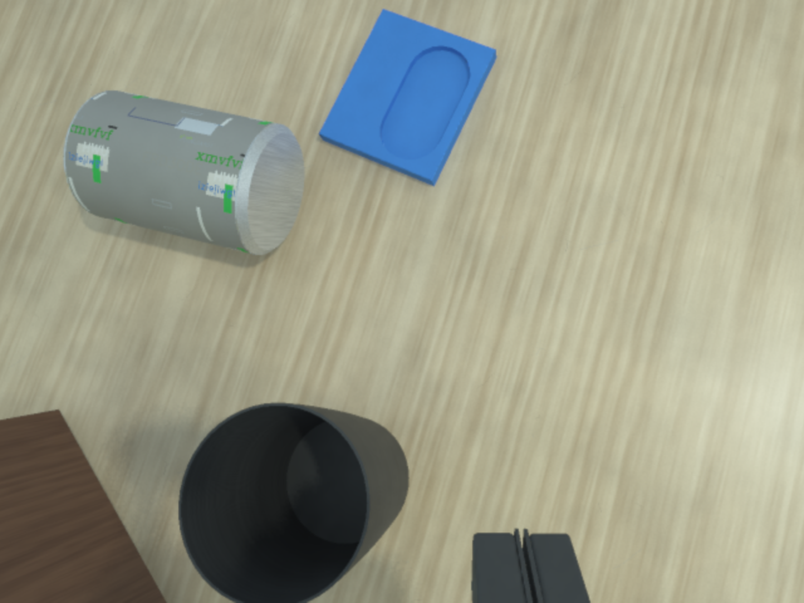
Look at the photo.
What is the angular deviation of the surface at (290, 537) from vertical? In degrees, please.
4
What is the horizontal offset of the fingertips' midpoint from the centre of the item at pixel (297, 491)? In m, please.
0.100
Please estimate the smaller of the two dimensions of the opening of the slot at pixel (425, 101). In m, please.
0.039
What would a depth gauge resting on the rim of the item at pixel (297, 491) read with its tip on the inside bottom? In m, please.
0.105
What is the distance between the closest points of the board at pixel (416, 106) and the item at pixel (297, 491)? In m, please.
0.142
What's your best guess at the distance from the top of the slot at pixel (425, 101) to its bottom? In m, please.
0.005
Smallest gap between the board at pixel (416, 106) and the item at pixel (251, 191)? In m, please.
0.019
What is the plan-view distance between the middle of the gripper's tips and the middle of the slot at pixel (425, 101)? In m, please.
0.225
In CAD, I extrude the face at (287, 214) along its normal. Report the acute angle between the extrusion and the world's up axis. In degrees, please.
90
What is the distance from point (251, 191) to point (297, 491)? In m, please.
0.167
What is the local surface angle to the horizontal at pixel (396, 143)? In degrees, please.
0
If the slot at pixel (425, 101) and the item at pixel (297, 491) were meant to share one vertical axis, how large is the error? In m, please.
0.226
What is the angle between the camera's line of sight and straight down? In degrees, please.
15
